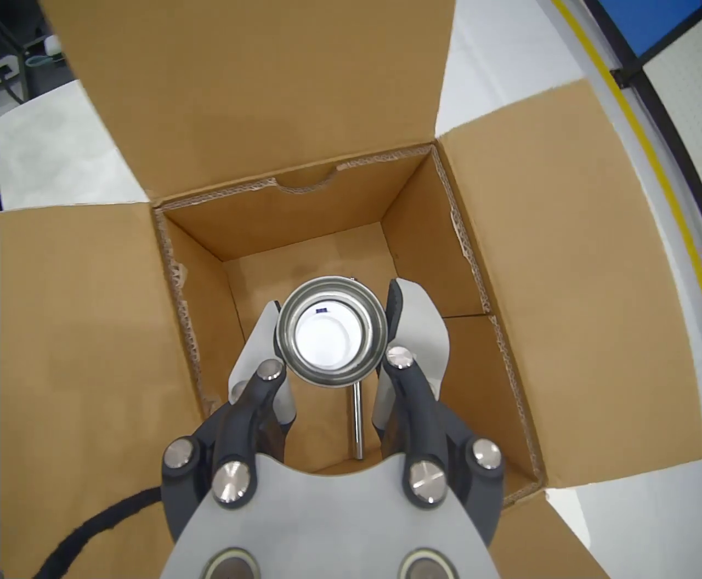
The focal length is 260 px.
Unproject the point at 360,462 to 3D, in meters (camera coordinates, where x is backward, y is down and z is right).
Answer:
(-0.317, 0.211, 0.019)

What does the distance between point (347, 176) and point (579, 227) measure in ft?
0.592

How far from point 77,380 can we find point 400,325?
18.5 centimetres

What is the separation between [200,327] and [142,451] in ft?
0.269

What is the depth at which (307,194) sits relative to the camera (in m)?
0.229

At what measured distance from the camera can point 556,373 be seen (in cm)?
19.3

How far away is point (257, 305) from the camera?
335mm

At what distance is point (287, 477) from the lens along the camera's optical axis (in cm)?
5.9

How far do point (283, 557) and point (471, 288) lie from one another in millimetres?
224

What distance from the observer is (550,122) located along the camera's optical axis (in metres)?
0.189

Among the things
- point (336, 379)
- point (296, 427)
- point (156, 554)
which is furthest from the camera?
point (296, 427)

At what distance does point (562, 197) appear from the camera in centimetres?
18.7

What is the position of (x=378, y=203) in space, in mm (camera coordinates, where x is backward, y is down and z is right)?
(-296, -95, 37)

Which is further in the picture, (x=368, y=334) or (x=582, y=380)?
(x=582, y=380)

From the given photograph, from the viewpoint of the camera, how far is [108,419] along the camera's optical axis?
147 mm

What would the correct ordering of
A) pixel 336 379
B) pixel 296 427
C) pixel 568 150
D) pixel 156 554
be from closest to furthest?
pixel 336 379 → pixel 156 554 → pixel 568 150 → pixel 296 427

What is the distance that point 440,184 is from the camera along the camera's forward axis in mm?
223

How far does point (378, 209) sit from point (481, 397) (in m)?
0.233

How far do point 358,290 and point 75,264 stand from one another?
7.08 inches

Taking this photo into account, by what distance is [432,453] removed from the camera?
6.3 cm

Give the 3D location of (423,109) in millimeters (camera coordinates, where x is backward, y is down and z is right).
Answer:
(-185, -130, 57)

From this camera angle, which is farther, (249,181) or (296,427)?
(296,427)
